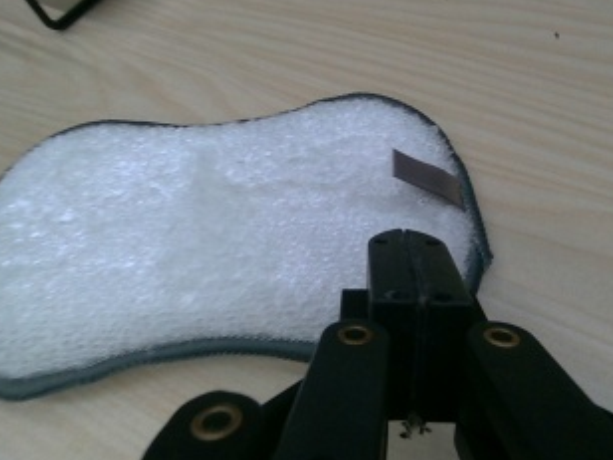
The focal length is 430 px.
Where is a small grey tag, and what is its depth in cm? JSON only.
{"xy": [416, 172], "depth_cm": 15.4}
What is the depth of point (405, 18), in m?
0.202
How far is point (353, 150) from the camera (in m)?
0.158
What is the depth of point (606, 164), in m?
0.159
